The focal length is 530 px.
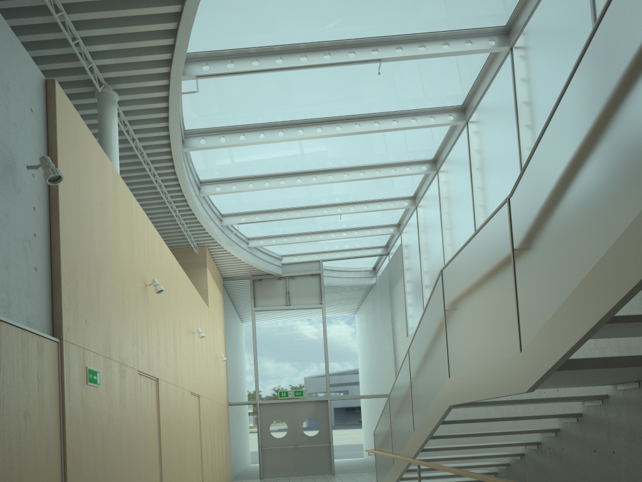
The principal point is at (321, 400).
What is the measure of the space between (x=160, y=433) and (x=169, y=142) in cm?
406

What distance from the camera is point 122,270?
5655mm

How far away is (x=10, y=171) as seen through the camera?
3542 mm

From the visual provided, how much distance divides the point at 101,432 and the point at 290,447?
10167mm

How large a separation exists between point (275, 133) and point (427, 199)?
156 inches

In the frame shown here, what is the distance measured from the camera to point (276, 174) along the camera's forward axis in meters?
9.91

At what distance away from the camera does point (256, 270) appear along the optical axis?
14.5m

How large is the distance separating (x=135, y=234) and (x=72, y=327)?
2393 mm

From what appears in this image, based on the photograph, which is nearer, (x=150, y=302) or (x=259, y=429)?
(x=150, y=302)

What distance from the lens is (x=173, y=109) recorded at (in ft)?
21.6

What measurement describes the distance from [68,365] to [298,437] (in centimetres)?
1087

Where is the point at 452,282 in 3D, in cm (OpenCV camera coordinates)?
(114, -102, 459)

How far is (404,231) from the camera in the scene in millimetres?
13119

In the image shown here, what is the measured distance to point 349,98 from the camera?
776 cm

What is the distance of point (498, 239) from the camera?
3586 mm

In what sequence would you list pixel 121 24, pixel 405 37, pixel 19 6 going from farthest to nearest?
pixel 405 37 → pixel 121 24 → pixel 19 6

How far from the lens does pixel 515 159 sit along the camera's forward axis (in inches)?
268

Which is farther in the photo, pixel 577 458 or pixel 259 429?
pixel 259 429

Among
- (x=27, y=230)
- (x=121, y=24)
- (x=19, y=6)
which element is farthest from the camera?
(x=121, y=24)

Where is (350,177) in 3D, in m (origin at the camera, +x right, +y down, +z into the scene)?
(0.55, -4.19, 10.04)

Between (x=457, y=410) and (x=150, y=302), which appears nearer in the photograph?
(x=150, y=302)

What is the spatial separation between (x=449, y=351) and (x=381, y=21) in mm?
4320

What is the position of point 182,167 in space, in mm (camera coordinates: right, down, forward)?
(-2109, -3540, 8089)
